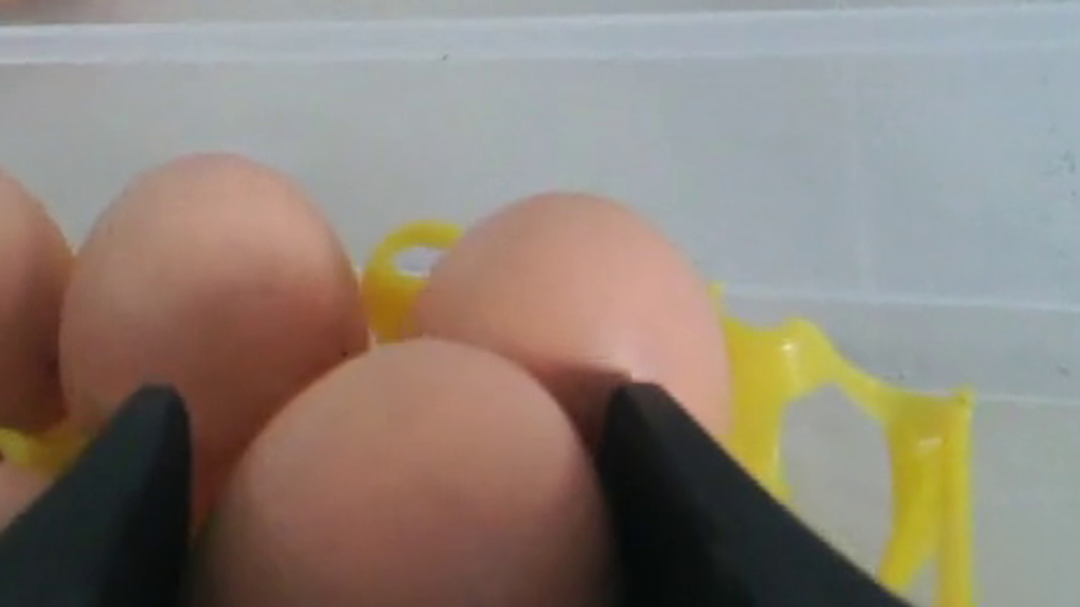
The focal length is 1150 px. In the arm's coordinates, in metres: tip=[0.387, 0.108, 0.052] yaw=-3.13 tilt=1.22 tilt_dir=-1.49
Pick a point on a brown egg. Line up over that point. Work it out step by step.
Brown egg: pixel (397, 587)
Spot straight below the gripper: (399, 469)
Offset right in the image ≈ 0.003 m
Offset up in the image ≈ -0.023 m
Image right, in the arm's axes = (cos(yaw), sin(yaw)) = (cos(-3.13), sin(-3.13)) = (-1.000, -0.012)
Image up, in the arm's axes = (-sin(yaw), cos(yaw)) = (0.012, -1.000)
Move = offset right · image right + offset up · image up = 0.003 · (-1.000, -0.012) + (-0.023) · (0.012, -1.000) = (-0.003, 0.023) m
New position = tip + move = (0.387, 0.108) + (-0.003, 0.023) = (0.384, 0.131) m
Length of the move = √((-0.003)² + 0.023²) = 0.023 m
Lined up already (within 0.02 m)? 0.023 ≥ 0.02, so no
